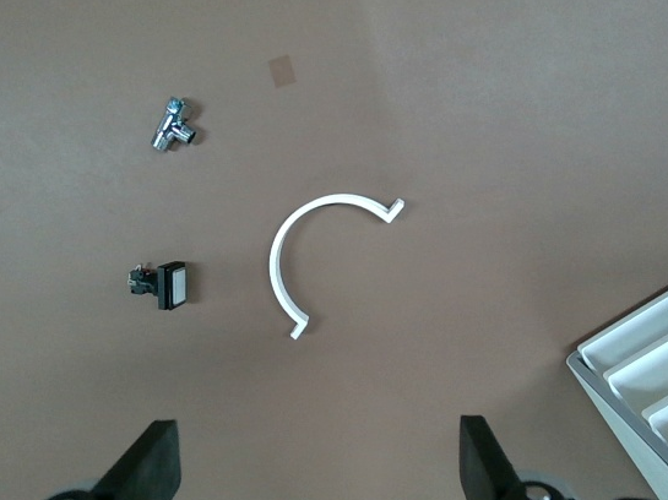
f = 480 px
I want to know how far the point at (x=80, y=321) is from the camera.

58 centimeters.

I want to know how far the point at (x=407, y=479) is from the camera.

59 centimeters.

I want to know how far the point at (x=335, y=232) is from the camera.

54 centimeters.

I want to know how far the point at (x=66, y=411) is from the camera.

61 centimeters.

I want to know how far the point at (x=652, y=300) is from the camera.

53 centimeters.

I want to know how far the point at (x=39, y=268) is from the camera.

57 centimeters.

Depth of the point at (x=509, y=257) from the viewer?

53 centimeters.

